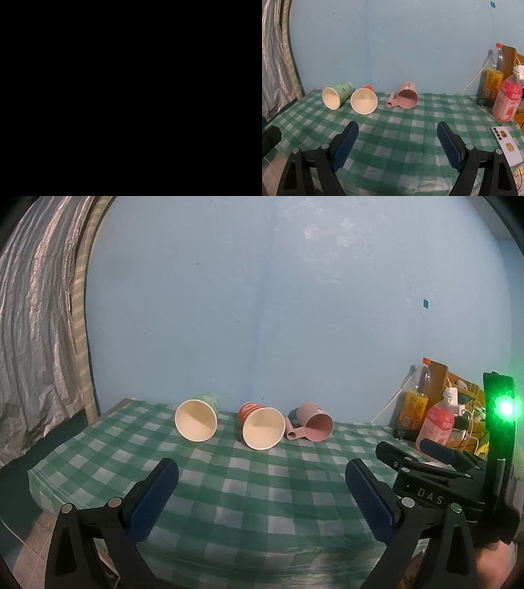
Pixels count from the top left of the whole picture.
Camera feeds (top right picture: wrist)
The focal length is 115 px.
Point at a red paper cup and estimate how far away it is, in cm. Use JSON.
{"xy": [364, 100], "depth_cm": 38.7}
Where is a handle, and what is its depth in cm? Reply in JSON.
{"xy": [391, 98], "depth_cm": 42.2}
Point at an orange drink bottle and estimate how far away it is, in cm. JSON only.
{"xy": [494, 76], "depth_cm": 35.1}
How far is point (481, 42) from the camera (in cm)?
37.0
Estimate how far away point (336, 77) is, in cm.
50.9
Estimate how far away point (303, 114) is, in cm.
32.7
